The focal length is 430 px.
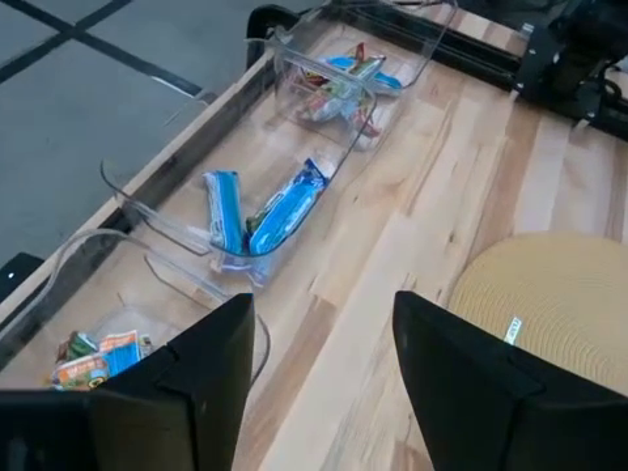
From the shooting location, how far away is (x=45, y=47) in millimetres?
1861

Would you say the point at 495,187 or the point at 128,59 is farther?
the point at 128,59

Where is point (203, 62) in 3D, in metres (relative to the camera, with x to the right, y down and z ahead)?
(-0.526, -0.821, 1.983)

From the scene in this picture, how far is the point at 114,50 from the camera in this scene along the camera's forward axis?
1936mm

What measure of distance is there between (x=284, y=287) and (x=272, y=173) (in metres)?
0.15

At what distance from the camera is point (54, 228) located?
1.37 m

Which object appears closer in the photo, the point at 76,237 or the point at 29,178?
the point at 76,237

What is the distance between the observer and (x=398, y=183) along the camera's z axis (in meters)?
0.54

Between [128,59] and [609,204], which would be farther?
[128,59]

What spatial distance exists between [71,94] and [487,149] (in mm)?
1759

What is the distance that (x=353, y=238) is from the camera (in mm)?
475

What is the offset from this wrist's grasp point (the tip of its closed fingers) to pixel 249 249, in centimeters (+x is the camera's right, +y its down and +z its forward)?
(-6.7, -0.7, 29.9)

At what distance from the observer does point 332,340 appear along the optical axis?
1.327 ft

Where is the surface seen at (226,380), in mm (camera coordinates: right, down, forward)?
(-16, 26, 76)

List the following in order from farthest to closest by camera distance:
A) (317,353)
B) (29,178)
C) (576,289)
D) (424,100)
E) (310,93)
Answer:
1. (29,178)
2. (424,100)
3. (310,93)
4. (576,289)
5. (317,353)

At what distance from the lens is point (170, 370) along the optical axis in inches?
2.52

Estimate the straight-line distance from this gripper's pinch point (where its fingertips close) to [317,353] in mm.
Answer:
299

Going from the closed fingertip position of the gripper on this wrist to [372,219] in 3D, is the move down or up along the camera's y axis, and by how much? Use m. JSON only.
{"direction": "up", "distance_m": 0.039}

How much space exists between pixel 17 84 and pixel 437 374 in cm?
217.2

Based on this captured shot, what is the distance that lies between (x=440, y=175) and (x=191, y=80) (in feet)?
5.40

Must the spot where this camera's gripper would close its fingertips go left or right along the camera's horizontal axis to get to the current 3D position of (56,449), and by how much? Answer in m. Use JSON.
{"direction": "left", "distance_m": 0.025}

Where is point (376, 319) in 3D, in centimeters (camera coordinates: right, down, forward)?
(6.1, 8.4, 42.5)

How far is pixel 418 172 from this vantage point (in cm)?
55.1

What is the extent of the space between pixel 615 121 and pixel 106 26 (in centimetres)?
217.8

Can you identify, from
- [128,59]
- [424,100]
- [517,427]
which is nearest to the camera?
[517,427]

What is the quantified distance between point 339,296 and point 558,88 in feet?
1.60

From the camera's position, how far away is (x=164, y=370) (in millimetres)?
64
